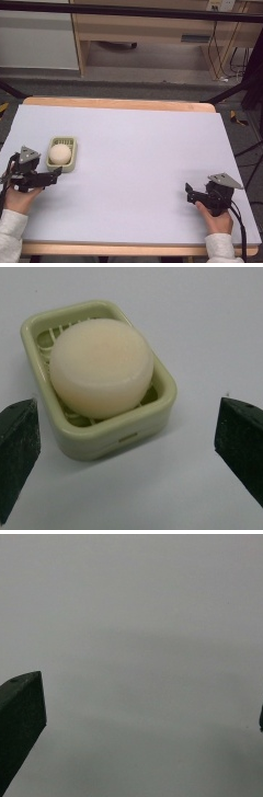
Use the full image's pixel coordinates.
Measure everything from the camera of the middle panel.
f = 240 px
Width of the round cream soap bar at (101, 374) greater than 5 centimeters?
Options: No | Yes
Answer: Yes
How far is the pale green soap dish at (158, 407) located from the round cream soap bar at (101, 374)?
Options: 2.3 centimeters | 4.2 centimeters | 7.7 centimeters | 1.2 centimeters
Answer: 4.2 centimeters
